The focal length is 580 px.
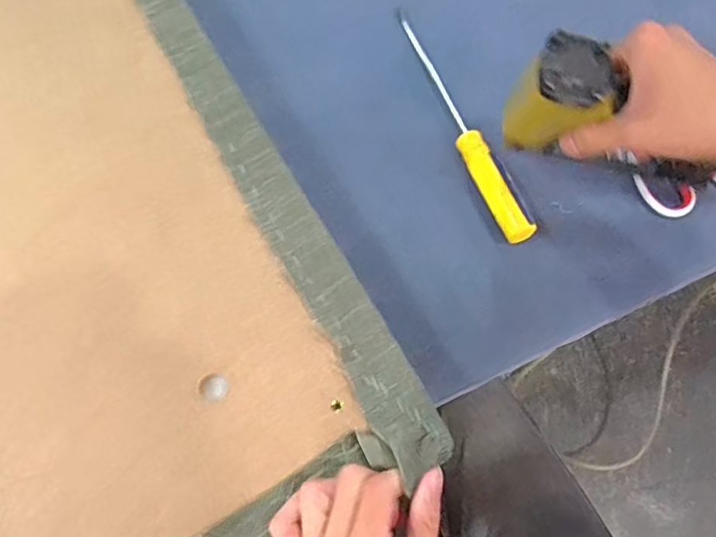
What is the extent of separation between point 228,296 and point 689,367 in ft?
3.619

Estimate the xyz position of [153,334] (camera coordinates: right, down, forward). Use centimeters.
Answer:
(-14.1, 4.6, 42.5)

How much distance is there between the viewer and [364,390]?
1.332 feet

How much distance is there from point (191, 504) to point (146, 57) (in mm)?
363

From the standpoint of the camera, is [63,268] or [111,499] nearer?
[111,499]

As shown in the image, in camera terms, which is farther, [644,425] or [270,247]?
[644,425]

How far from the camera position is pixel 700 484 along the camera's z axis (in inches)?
43.04

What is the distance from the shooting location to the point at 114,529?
385mm

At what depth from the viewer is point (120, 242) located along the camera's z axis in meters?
0.455

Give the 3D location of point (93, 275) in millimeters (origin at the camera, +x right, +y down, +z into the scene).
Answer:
(-190, 5, 445)

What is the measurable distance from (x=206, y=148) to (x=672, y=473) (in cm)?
109.2

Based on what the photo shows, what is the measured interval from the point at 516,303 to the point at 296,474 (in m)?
0.226

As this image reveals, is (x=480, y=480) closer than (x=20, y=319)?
No

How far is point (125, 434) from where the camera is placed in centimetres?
40.3

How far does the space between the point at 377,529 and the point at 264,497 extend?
0.086 m

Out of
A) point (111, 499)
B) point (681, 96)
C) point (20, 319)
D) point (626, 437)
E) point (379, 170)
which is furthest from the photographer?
point (626, 437)

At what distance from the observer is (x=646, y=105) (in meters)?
0.358

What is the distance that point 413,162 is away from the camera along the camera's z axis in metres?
0.529

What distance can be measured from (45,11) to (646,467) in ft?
3.908

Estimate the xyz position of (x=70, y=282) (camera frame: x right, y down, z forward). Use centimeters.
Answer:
(-20.5, 1.0, 44.3)

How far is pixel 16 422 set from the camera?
1.340 feet

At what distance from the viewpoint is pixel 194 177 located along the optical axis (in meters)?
0.475

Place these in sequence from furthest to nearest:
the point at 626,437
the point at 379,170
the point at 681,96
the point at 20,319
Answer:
the point at 626,437 > the point at 379,170 > the point at 20,319 > the point at 681,96
